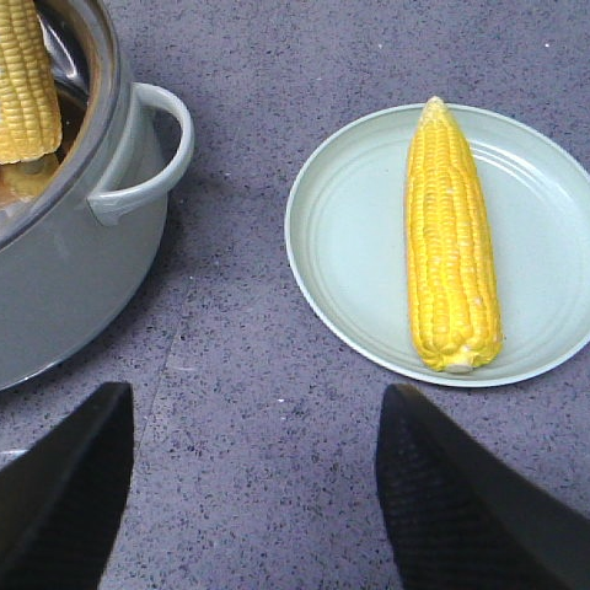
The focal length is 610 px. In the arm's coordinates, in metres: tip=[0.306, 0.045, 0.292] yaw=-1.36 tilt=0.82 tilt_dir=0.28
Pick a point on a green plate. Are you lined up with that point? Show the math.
Green plate: at (557, 245)
Where the gripper would land if lowered straight down: (285, 518)
Error right in the picture ≈ 0.169 m
Error up in the picture ≈ 0.158 m
Picture right, in the arm's axes = (cos(yaw), sin(yaw)) = (cos(-1.36), sin(-1.36)) = (0.209, -0.978)
Picture up, in the arm's axes = (-sin(yaw), cos(yaw)) = (0.978, 0.209)
Move = error right × picture right + error up × picture up = 0.169 × (0.209, -0.978) + 0.158 × (0.978, 0.209) = (0.190, -0.132) m
Target = tip + move = (0.306, 0.045) + (0.190, -0.132) = (0.496, -0.087) m
Length of the move = √(0.190² + (-0.132)²) = 0.231 m
Lined up (within 0.02 m)? 0.231 ≥ 0.02, so no
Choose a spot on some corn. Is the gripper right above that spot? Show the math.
Corn: at (452, 300)
Where the gripper would land if lowered straight down: (285, 518)
Error right in the picture ≈ 0.091 m
Error up in the picture ≈ 0.104 m
Picture right, in the arm's axes = (cos(yaw), sin(yaw)) = (cos(-1.36), sin(-1.36)) = (0.209, -0.978)
Picture up, in the arm's axes = (-sin(yaw), cos(yaw)) = (0.978, 0.209)
Move = error right × picture right + error up × picture up = 0.091 × (0.209, -0.978) + 0.104 × (0.978, 0.209) = (0.121, -0.067) m
Target = tip + move = (0.306, 0.045) + (0.121, -0.067) = (0.427, -0.022) m
Length of the move = √(0.121² + (-0.067)²) = 0.138 m
Lined up (within 0.02 m)? 0.138 ≥ 0.02, so no
